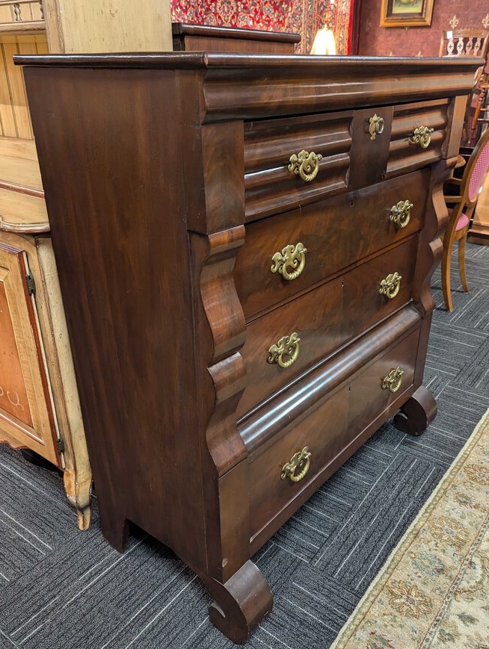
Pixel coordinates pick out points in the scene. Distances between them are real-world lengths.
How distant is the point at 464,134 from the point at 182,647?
4577 mm

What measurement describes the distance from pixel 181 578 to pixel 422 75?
4.89ft

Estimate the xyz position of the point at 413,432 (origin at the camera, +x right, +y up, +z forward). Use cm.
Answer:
(65, -42, 209)

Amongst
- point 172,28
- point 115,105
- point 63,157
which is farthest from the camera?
point 172,28

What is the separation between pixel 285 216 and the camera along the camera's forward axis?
3.78 ft

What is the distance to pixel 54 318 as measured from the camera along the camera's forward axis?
1404 millimetres

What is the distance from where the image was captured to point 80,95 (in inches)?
41.3

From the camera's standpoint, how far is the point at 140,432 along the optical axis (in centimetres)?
130

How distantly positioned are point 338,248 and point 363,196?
160 millimetres

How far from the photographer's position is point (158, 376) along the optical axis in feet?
3.84

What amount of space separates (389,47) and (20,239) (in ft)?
17.5

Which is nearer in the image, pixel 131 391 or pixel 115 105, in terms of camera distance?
pixel 115 105

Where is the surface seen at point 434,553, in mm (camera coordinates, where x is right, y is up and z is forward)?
(553, -665, 1561)

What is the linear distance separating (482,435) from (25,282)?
1704 mm

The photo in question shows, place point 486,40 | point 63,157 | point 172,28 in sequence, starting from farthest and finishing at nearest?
point 486,40, point 172,28, point 63,157

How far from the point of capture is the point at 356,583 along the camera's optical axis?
1.48 meters

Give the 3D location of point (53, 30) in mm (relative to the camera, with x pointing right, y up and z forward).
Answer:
(-462, 711, 1325)

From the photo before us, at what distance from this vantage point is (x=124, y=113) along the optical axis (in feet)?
3.20

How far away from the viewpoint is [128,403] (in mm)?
1294

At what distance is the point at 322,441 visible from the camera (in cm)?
154

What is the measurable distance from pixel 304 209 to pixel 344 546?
1.01 metres

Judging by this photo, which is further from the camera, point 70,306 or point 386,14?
point 386,14

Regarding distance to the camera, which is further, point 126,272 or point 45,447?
point 45,447
